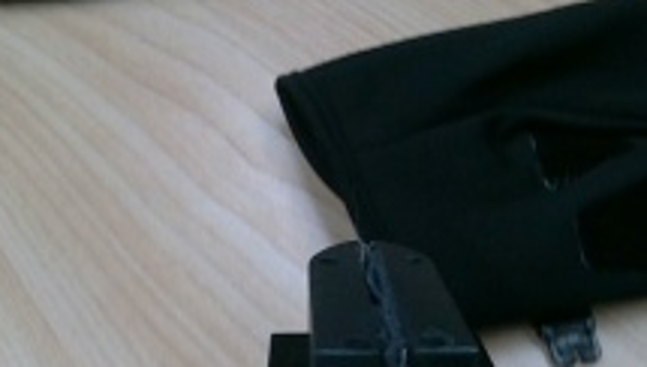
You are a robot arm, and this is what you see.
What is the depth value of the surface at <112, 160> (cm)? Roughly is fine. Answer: Roughly 19 centimeters.
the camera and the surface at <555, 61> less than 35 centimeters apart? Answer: Yes.
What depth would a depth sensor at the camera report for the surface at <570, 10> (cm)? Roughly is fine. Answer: Close to 19 centimeters.
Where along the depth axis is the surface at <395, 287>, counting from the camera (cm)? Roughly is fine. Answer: Roughly 9 centimeters from the viewpoint.
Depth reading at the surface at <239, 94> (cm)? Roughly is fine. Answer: It's 21 centimeters away.
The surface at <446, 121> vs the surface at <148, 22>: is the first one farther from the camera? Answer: No.
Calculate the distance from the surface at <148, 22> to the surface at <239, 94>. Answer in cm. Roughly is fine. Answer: Looks like 5 centimeters.
